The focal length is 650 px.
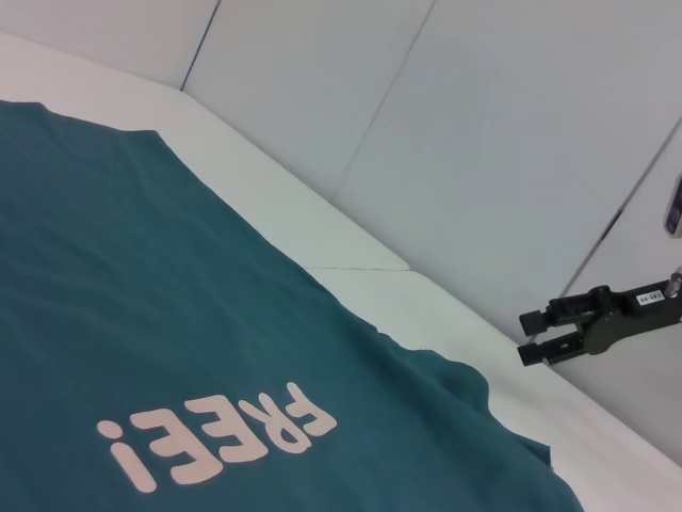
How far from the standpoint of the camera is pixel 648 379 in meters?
0.786

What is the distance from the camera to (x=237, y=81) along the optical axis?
1101mm

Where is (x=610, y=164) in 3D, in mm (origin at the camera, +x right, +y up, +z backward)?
(335, 116, -796)

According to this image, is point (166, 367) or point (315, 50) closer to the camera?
point (166, 367)

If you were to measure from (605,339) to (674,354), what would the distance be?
0.218 metres

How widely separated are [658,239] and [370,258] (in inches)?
13.60

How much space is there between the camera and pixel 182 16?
108.3 centimetres

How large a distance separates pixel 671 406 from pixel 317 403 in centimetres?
52.0

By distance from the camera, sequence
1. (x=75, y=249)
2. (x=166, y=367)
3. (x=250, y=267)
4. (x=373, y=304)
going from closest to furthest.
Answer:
1. (x=166, y=367)
2. (x=75, y=249)
3. (x=250, y=267)
4. (x=373, y=304)

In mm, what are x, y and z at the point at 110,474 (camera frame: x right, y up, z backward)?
(-106, -101, -311)

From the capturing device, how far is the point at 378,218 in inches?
38.28

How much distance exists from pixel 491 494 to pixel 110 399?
0.271 m

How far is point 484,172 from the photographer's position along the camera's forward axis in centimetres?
87.8

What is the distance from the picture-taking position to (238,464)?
363mm

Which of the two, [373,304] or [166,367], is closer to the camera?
[166,367]

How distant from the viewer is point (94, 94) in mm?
859

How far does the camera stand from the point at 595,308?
595mm
